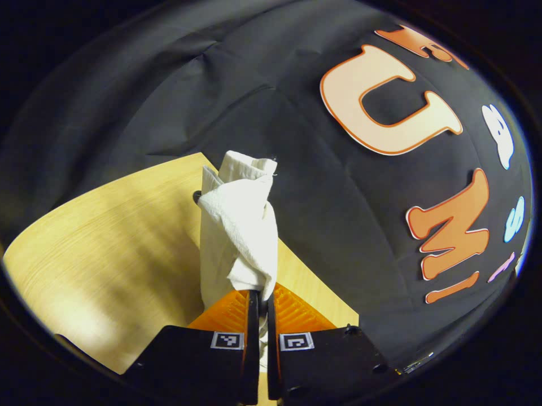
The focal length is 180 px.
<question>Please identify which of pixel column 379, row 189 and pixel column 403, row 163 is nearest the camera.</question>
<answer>pixel column 403, row 163</answer>
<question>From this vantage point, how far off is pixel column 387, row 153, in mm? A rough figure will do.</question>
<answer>325 mm</answer>
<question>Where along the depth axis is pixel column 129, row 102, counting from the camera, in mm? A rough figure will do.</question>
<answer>362 mm</answer>
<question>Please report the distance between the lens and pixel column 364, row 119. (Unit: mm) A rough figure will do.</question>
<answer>314 mm</answer>
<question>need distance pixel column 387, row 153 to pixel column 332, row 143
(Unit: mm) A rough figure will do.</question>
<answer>131 mm</answer>
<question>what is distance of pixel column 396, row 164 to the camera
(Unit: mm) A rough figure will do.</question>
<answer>321 mm</answer>
